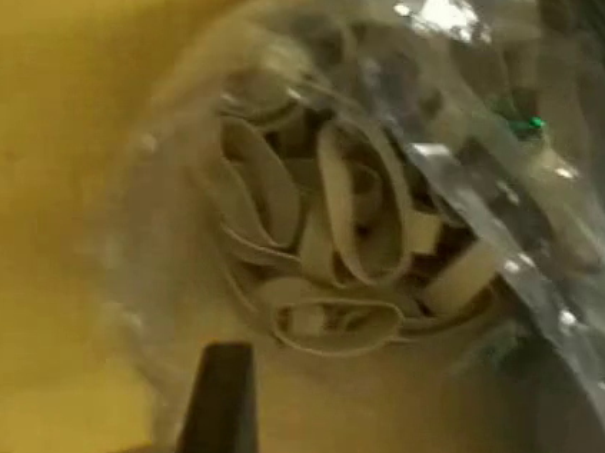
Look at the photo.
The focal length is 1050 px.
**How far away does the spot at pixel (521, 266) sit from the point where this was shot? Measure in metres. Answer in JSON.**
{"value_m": 0.271}

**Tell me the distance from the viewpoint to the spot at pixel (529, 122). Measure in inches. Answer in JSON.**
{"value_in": 11.4}

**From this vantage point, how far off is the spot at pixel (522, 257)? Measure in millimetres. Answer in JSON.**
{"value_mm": 270}

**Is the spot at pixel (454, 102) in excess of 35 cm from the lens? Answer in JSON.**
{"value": false}

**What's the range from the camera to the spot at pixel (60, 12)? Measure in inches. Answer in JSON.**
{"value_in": 16.7}

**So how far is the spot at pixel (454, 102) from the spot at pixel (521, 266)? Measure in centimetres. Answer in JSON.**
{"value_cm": 4.7}

